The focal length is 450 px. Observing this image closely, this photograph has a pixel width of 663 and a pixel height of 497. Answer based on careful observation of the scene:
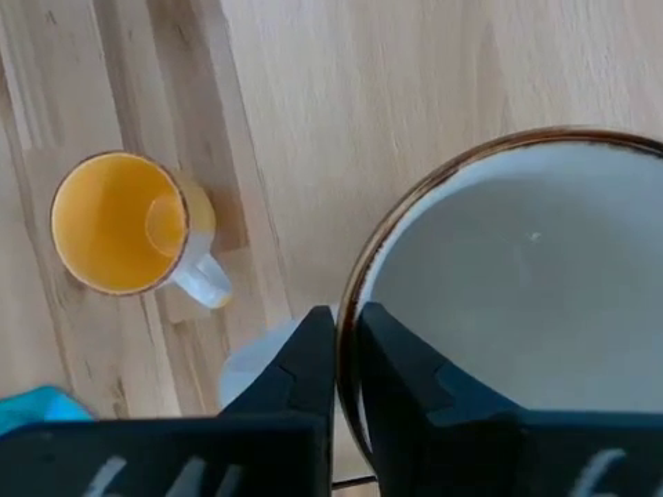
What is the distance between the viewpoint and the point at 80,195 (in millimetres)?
269

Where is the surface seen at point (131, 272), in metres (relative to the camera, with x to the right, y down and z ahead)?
(-0.132, 0.016, 0.288)

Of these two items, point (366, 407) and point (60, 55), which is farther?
point (60, 55)

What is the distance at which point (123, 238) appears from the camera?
1.038 feet

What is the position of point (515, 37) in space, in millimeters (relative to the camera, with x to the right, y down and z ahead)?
(81, -93, 201)

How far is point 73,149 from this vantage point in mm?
356

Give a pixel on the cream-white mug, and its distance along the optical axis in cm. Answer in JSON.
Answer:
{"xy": [533, 291], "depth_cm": 13.3}

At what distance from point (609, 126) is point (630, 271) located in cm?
10.7

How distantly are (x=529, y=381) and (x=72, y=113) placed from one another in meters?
0.38

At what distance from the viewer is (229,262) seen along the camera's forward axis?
1.184ft

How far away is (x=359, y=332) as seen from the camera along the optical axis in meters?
0.09

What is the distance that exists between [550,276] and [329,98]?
0.406 feet

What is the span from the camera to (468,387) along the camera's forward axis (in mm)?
68

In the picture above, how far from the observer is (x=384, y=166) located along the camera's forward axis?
0.21 metres

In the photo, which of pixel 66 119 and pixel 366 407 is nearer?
pixel 366 407

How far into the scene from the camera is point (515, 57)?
202 millimetres

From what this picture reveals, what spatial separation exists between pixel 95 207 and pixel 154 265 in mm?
59

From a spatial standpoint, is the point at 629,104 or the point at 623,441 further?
the point at 629,104
